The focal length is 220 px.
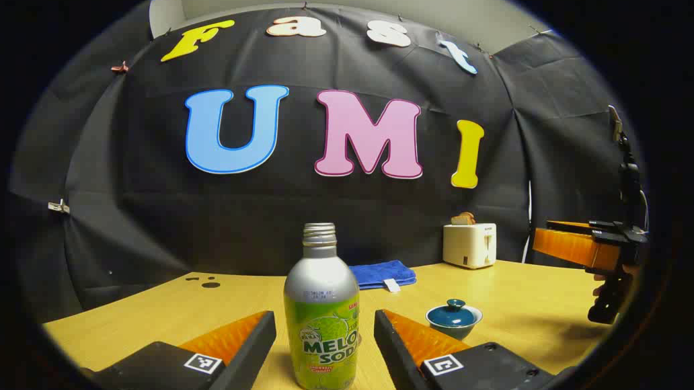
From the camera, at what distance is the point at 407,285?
43.6cm

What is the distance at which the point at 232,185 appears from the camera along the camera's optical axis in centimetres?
43.7

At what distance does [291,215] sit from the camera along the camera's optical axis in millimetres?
479

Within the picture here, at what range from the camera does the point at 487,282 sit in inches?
15.45

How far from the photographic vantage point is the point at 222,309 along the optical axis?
0.269m

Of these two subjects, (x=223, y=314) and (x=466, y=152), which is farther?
(x=466, y=152)

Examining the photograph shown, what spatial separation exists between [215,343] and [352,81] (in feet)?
2.096

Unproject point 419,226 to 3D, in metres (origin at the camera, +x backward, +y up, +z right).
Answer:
(-0.597, -0.102, 0.215)

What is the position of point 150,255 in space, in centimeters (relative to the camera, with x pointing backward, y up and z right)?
(-35.8, -16.2, -50.0)

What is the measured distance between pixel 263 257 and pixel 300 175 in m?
0.239

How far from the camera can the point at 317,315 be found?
0.114 meters

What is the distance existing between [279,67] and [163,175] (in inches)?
17.33

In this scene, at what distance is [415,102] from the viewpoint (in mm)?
578

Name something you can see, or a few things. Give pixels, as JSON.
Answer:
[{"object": "pale wooden table", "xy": [502, 291]}]

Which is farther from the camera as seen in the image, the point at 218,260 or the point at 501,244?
the point at 501,244

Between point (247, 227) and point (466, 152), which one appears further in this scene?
point (466, 152)

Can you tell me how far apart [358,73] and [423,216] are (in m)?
0.506

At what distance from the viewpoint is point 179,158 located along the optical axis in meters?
0.401
